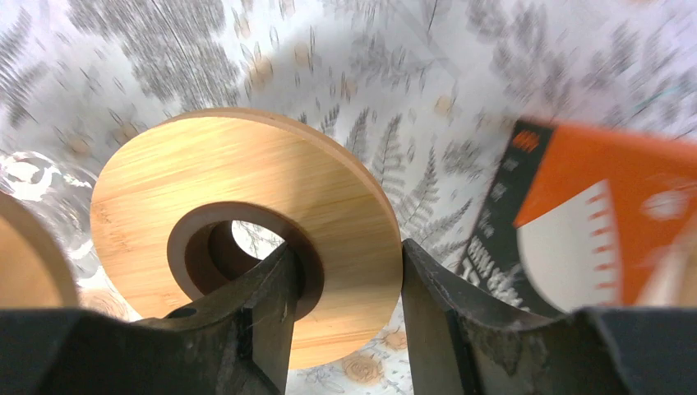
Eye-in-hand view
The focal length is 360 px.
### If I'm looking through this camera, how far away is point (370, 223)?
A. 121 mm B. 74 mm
A. 121 mm

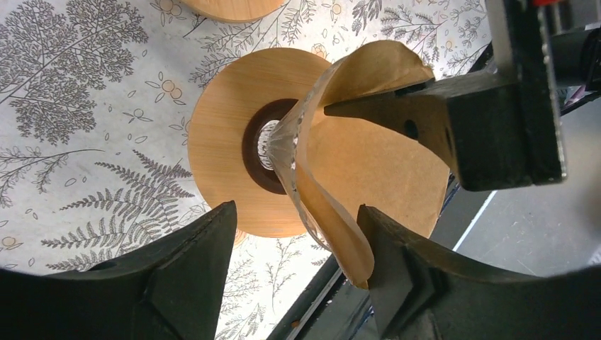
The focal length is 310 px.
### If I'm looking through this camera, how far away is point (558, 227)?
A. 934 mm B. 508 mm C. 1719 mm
B. 508 mm

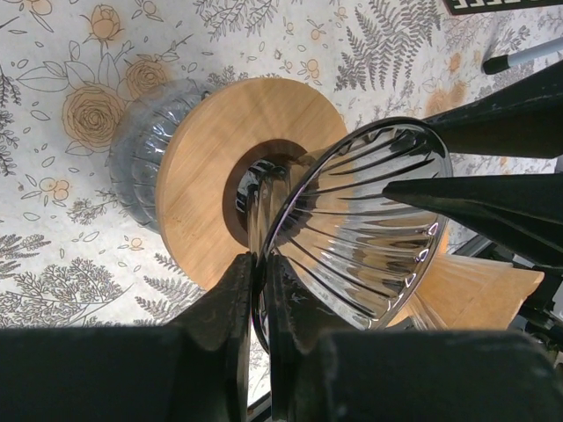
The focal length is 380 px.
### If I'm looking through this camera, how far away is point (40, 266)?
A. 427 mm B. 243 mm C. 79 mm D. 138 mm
B. 243 mm

